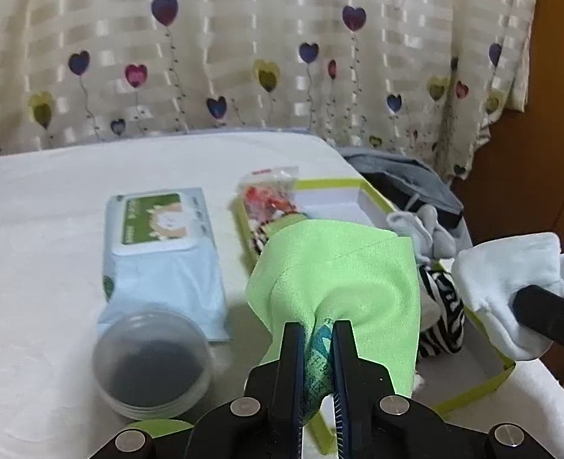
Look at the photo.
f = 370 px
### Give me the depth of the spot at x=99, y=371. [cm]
17.6

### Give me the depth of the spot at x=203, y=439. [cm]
6.7

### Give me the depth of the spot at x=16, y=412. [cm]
19.0

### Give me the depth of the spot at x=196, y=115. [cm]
74.5

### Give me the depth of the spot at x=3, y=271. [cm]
29.5

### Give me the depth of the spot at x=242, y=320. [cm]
28.9

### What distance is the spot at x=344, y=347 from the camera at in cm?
10.0

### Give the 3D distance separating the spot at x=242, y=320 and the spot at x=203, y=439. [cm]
22.4

